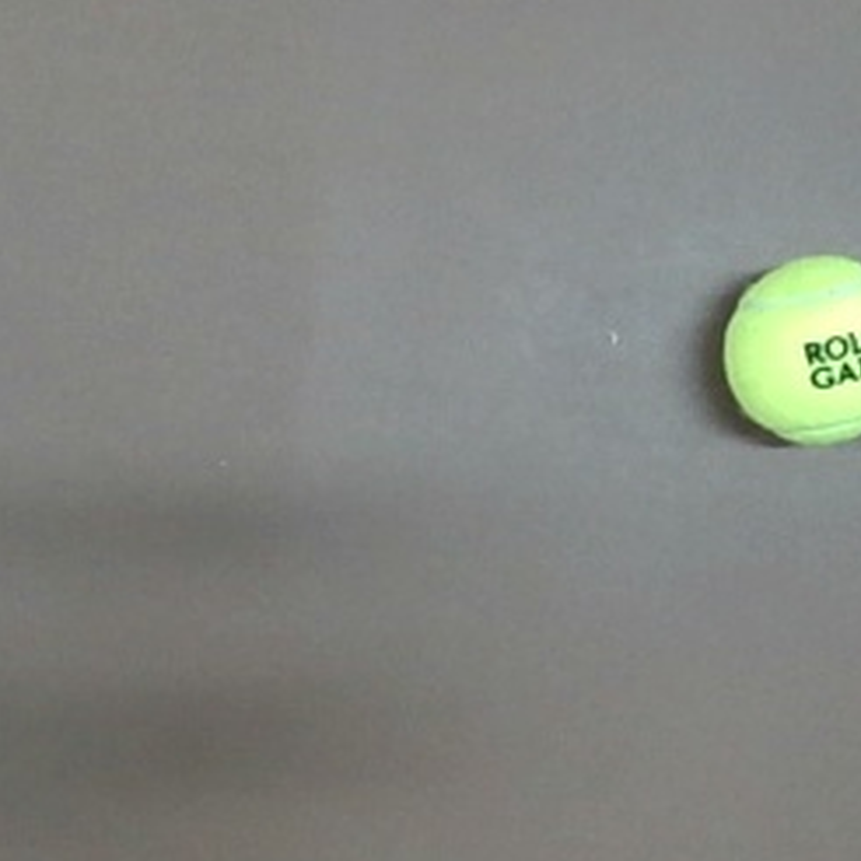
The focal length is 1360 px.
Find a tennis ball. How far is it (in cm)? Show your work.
Position in the image: (820, 341)
Edges: (820, 257), (820, 442)
Apparent size = 442 - 257 = 185 px
Actual size ≈ 6.6 cm
Depth = focal length * actual size / apparent size = 1360 * 6.6 / 185 = 48.5 cm
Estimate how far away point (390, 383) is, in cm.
53.2
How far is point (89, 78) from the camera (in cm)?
52.1
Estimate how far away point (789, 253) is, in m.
0.53
